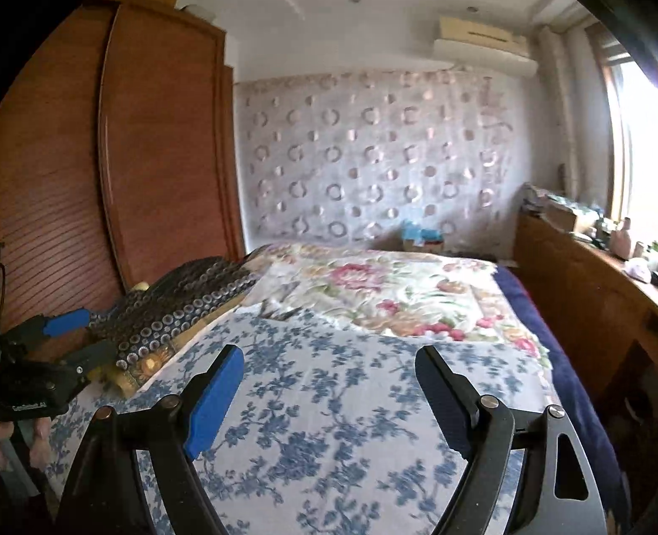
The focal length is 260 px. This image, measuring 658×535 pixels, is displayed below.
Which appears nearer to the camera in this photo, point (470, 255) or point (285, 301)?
point (285, 301)

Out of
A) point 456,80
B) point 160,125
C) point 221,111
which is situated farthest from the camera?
point 456,80

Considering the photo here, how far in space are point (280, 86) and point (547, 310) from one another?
259.0 centimetres

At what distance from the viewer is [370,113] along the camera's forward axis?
1726 millimetres

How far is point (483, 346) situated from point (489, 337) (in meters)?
0.49

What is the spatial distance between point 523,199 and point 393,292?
1.60m

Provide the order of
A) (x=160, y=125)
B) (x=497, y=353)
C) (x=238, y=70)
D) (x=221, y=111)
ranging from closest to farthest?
1. (x=497, y=353)
2. (x=160, y=125)
3. (x=221, y=111)
4. (x=238, y=70)

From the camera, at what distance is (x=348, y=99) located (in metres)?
1.71

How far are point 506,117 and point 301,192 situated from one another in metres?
1.84

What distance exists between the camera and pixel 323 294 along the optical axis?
1048 millimetres

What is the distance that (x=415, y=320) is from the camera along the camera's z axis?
84.7 cm

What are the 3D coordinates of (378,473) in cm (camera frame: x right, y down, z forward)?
(4.6, 18.9, 18.1)

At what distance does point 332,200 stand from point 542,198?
5.451 ft

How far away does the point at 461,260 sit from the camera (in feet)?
4.34

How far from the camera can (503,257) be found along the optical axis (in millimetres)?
1844

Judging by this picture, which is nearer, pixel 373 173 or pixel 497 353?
pixel 497 353

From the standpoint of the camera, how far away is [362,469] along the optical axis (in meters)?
0.19

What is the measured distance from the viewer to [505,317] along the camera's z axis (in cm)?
81.9

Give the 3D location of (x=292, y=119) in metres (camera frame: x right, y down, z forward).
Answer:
(-0.300, -1.214, 1.871)

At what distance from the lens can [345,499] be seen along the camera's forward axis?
15.6 cm

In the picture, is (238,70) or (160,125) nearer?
(160,125)

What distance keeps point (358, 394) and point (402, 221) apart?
1.88m

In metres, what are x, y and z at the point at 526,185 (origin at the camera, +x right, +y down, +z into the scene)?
(1.605, -0.694, 1.590)
